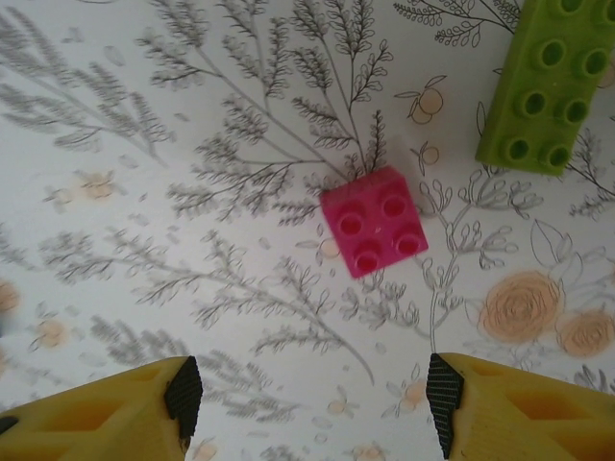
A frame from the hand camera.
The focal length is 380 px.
| the green oblong brick at (548, 86) range from camera | 131mm |
| tool tip to the magenta square brick at (372, 222) along axis | 55mm |
| up/down move to align with the green oblong brick at (548, 86) (tool frame) | Up 62mm |
| the magenta square brick at (372, 222) left or right of hand | Right |
| Cam view up-or-down from the gripper's centerline for the magenta square brick at (372, 222) | Up |
| the green oblong brick at (548, 86) offset left or right of the jaws | Right 83mm |
